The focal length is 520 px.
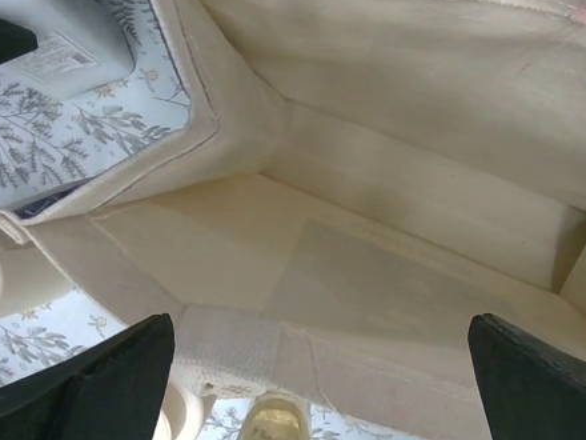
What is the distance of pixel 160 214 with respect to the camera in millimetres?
241

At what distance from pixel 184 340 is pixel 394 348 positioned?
0.303 feet

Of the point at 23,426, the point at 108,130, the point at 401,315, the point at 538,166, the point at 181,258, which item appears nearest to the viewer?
the point at 23,426

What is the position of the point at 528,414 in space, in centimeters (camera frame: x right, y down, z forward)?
(4.8, 4.0, 10.2)

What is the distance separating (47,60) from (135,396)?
330mm

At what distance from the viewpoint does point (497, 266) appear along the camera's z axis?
1.428ft

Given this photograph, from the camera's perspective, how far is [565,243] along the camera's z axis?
1.426ft

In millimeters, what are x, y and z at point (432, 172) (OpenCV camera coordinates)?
(119, -40, 444)

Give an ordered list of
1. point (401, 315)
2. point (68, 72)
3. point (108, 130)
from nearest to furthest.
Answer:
1. point (401, 315)
2. point (68, 72)
3. point (108, 130)

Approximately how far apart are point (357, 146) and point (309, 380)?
28.9cm

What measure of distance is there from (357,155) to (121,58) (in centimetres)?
20.6

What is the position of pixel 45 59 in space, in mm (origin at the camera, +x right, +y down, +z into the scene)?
(-170, -110, 376)

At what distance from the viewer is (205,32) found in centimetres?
19.8

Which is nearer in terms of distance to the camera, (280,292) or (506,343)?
(506,343)

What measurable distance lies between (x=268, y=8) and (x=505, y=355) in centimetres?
16.5

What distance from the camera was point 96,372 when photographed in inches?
3.93

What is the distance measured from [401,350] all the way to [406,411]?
0.038m

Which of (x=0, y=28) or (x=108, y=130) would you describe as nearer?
(x=0, y=28)

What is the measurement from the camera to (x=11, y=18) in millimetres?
311

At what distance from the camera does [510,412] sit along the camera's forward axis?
111 mm

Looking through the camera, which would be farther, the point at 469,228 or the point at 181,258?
the point at 469,228

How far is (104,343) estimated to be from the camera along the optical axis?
11.6 centimetres

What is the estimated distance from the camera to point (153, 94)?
45.6cm
